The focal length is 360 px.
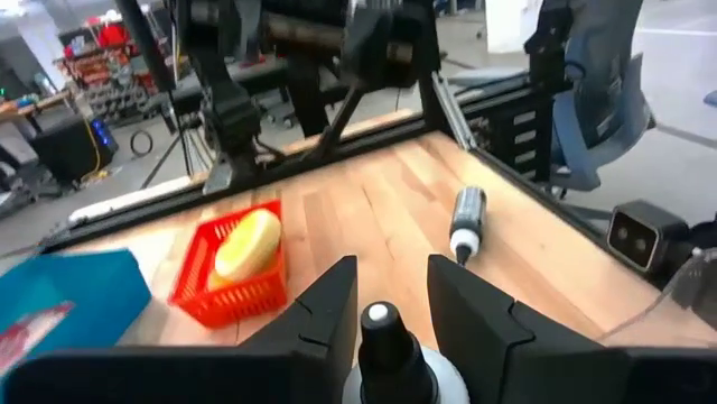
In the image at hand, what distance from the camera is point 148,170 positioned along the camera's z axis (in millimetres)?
3642

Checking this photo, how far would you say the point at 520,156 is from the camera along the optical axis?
0.732 metres

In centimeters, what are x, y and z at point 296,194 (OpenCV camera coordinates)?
(-10.8, -1.8, 60.0)

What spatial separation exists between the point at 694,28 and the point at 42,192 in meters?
6.379

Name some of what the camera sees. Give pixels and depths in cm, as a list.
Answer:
- dark bottle (467, 222): 37.8 cm
- red basket (207, 294): 34.5 cm

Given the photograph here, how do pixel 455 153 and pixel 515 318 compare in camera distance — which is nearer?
pixel 515 318

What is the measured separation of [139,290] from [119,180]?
383.2 centimetres

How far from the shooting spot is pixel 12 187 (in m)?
3.796

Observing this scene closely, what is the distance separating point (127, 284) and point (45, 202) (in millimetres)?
4238

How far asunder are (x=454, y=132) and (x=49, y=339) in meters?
0.580

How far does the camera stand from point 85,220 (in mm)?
677

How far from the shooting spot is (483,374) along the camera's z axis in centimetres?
7.0

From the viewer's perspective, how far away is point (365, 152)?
670 mm

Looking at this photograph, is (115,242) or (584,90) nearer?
(115,242)

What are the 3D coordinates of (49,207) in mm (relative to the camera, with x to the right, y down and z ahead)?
(-2955, 16, 3403)

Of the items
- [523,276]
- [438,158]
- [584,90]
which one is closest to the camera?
[523,276]

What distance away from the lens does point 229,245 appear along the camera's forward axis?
380 mm

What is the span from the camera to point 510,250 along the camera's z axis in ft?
1.228
